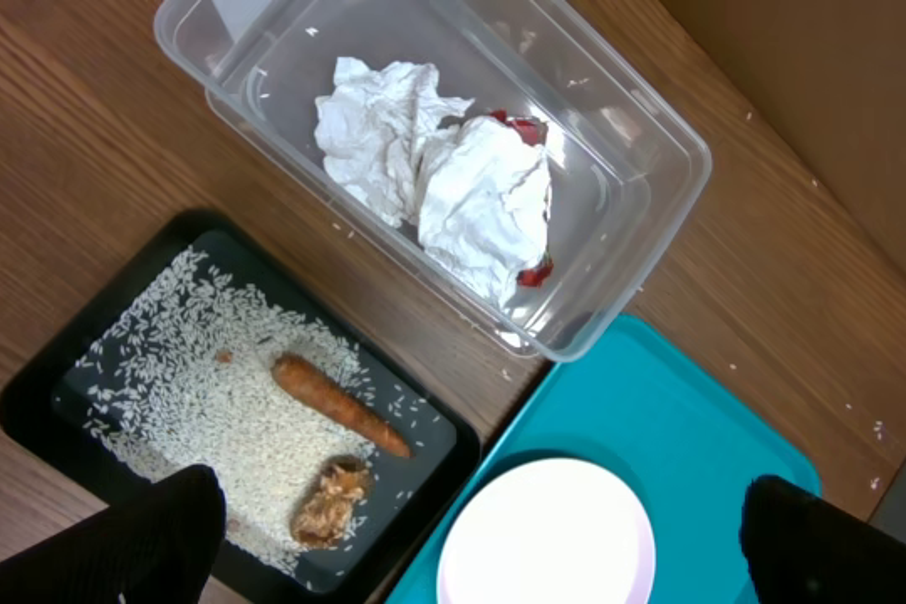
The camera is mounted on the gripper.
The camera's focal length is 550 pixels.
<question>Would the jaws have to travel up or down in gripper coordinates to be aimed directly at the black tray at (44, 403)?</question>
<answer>Down</answer>
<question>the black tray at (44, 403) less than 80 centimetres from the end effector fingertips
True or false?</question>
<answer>True</answer>
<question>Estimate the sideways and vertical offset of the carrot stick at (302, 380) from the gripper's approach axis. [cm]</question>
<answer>Left: 12.9 centimetres, down: 14.5 centimetres</answer>
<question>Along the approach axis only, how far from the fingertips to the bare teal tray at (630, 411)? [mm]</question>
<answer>315 millimetres</answer>
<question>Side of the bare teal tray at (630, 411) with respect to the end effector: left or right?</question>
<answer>Right</answer>
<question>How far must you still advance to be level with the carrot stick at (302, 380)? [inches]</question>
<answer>9.8 inches</answer>
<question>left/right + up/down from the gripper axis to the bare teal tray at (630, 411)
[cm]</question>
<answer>Right: 12.5 centimetres, down: 22.1 centimetres</answer>
